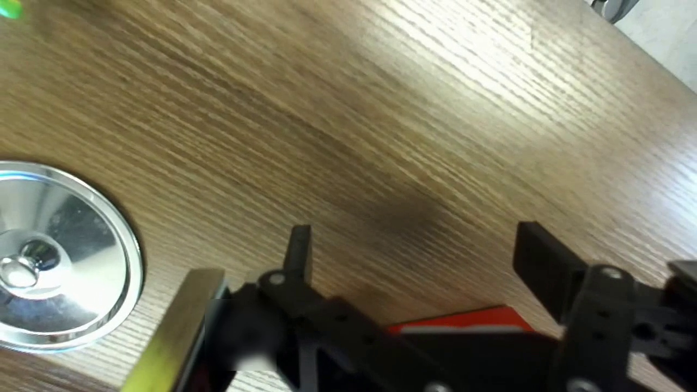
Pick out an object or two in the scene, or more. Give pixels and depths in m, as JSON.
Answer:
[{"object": "metal lid", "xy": [66, 228], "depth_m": 0.190}]

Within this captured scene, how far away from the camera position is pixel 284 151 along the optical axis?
188 millimetres

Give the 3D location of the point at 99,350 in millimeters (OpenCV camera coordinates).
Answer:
(-134, 82, 214)

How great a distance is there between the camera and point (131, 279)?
0.200 metres

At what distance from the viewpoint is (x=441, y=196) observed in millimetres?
201

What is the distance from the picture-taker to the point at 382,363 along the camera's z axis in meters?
0.075

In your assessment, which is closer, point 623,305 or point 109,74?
point 623,305

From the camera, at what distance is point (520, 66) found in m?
0.184

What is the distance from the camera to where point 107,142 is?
0.181m

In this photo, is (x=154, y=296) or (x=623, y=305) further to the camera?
(x=154, y=296)

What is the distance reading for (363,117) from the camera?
0.186 m

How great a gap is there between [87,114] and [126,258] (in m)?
0.070

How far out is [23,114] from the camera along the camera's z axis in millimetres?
175

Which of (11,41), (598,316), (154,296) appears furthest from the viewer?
(154,296)

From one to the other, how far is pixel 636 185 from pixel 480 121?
9.3 cm

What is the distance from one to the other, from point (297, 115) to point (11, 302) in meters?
0.171

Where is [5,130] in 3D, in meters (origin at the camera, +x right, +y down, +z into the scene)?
(-0.152, -0.030, 0.176)

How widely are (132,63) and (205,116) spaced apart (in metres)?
0.036
